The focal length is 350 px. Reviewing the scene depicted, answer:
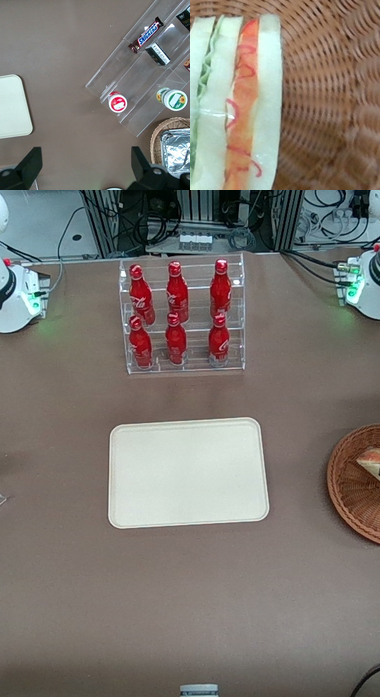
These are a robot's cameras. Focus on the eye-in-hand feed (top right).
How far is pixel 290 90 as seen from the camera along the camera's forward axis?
0.920 feet

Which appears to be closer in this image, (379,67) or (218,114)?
(218,114)

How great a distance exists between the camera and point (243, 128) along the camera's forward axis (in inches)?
5.64

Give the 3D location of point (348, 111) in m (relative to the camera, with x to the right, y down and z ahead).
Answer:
(0.050, 0.013, 0.286)

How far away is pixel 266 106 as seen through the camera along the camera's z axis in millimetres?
149

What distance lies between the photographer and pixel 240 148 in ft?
0.46

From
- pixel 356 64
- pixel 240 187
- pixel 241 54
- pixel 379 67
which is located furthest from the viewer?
pixel 356 64

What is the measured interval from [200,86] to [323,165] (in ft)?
0.56

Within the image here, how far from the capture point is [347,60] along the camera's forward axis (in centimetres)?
28.0

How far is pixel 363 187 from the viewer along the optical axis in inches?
10.15

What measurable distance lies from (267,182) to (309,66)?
0.503ft

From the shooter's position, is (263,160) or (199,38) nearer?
(263,160)

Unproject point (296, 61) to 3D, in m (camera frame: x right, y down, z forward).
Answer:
(0.008, -0.026, 0.275)

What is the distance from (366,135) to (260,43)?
14.0 cm

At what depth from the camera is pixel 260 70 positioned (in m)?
0.16

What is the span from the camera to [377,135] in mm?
261

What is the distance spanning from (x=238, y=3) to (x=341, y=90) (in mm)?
105

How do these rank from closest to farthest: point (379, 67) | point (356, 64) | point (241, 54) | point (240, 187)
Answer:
point (240, 187) → point (241, 54) → point (379, 67) → point (356, 64)

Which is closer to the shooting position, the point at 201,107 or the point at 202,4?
the point at 201,107

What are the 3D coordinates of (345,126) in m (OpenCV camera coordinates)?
(0.048, 0.026, 0.287)

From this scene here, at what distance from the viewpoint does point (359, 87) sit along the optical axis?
0.28 m

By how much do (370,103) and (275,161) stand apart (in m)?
0.15

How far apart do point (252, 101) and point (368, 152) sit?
0.470 feet
